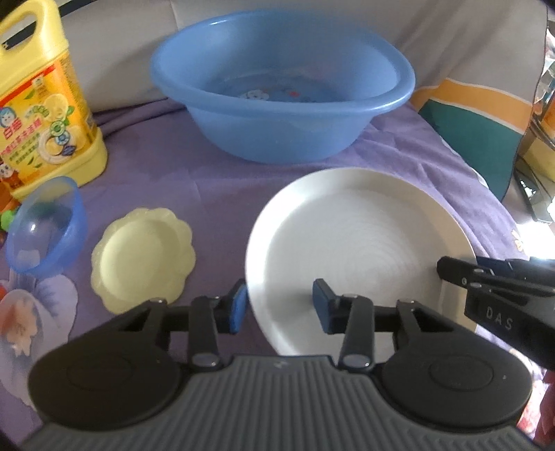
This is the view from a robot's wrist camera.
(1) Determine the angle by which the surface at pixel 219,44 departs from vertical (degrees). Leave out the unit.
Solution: 14
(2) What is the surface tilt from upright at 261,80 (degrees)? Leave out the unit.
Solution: 78
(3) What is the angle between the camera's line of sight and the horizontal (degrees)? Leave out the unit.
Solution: 58
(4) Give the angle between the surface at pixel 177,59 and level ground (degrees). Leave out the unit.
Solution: 69
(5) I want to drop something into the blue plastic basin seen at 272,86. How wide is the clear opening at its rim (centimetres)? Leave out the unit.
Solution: 24.7
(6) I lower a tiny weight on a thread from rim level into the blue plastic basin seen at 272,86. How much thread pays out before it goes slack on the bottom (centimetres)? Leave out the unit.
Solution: 9.6
